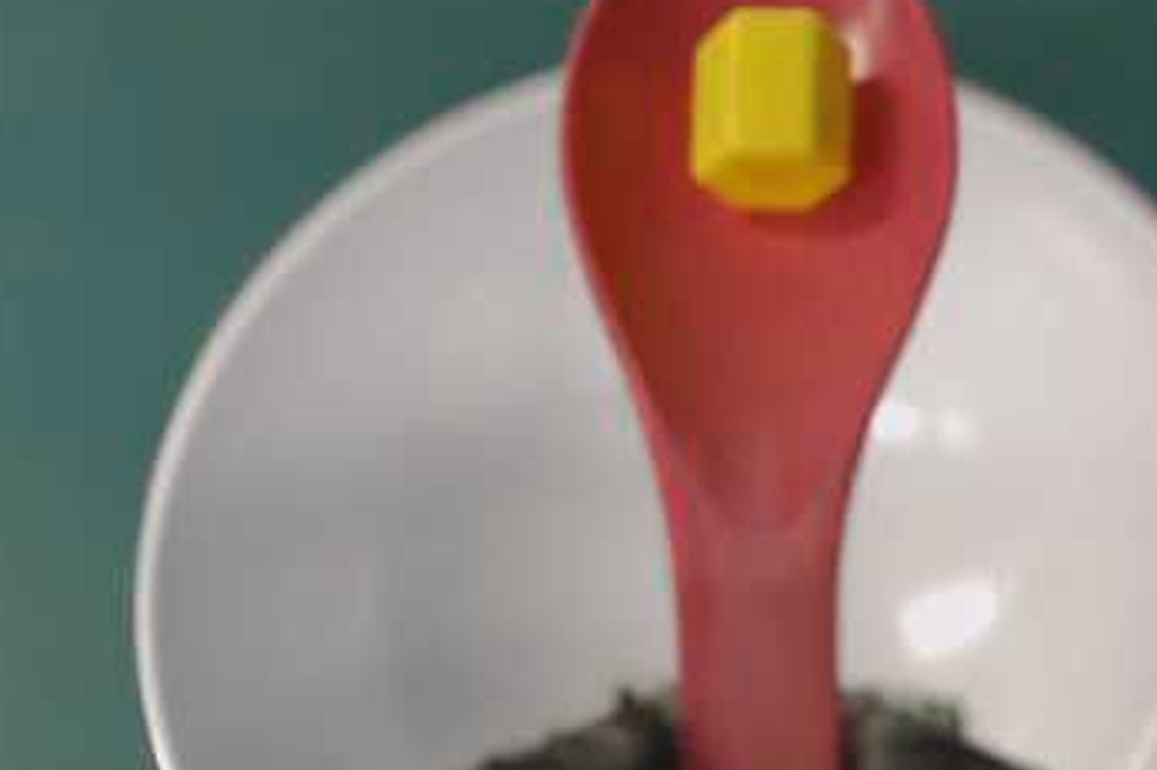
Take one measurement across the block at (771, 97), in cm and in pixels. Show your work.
Real span: about 1.4 cm
Endpoints: (771, 8), (771, 211)
Span in pixels = 211 - 8 = 203 px
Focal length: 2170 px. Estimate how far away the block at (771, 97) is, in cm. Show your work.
Distance = focal length * real span / span in pixels = 2170 * 1.4 / 203 = 15.0 cm
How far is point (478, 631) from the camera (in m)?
0.328
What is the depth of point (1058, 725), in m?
0.313
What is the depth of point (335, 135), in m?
0.380
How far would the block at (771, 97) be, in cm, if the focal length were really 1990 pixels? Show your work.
Distance = focal length * real span / span in pixels = 1990 * 1.4 / 203 = 13.7 cm
